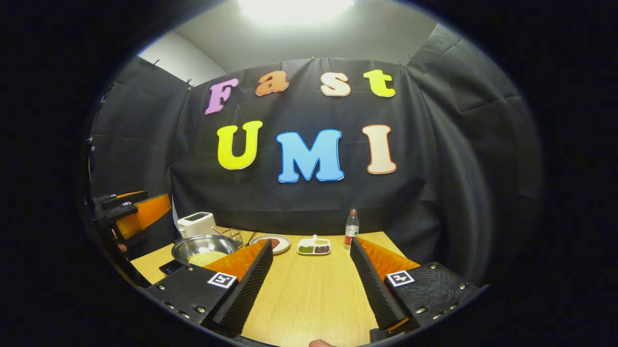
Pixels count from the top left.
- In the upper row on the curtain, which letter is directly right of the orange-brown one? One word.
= S
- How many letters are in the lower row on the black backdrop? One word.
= Three
- How much farther than the spot at pixel (x=354, y=291) is the bottle at (x=352, y=227) from the camera (inches)? Just the number.
= 11.5
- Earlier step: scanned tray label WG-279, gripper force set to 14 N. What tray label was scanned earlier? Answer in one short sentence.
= The scanned tray label was WG-279.
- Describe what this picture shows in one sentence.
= A fisheye view of a gripper with black and orange jaws over a wooden table holding a metal bowl, a white appliance, a divided dish and a bottle, with colorful letters on a black curtain behind.
